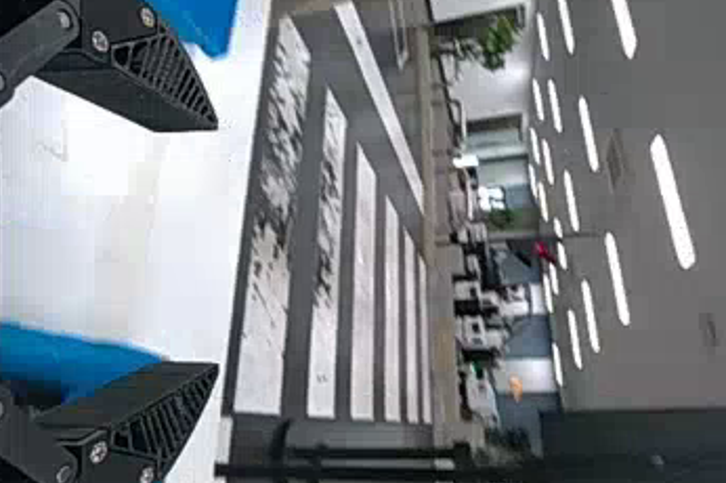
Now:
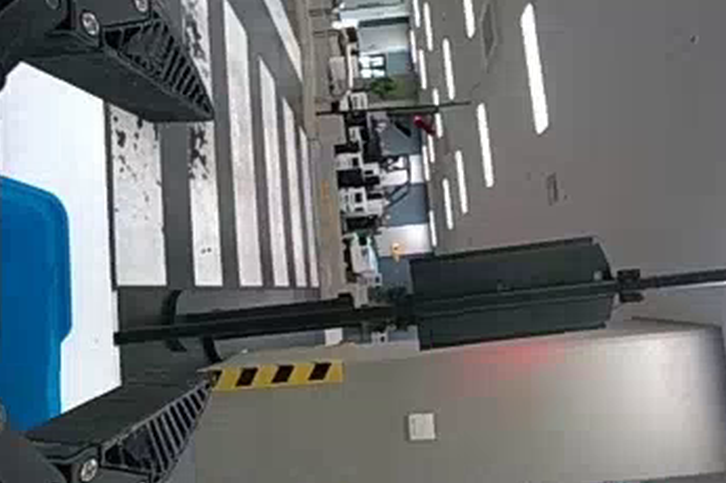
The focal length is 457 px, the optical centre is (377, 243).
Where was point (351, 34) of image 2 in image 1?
[471, 172]
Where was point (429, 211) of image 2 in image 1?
[552, 343]
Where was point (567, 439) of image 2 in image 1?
out of view
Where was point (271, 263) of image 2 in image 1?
[384, 396]
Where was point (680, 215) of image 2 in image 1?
out of view
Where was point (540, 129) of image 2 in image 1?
[685, 264]
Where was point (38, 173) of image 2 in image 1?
[169, 330]
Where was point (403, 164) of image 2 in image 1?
[524, 294]
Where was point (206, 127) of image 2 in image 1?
[333, 258]
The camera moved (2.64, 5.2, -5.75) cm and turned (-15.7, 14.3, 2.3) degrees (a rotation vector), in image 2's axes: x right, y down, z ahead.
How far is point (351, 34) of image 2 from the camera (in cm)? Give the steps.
Match in image 1: (471, 172)
Lens distortion: small
With the camera's turn undone = (471, 172) rotated by (15.7, -14.3, -2.3) degrees = (352, 35)
Disparity in x = 352 - 351 = 1 px, too small to triangulate
Depth ≈ 740.2 cm
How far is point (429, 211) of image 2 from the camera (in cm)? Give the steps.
Match in image 1: (552, 343)
Lens distortion: small
With the camera's turn undone = (552, 343) rotated by (15.7, -14.3, -2.3) degrees = (429, 209)
Disparity in y = 209 - 211 = -2 px, too small to triangulate
Depth ≈ 740.3 cm
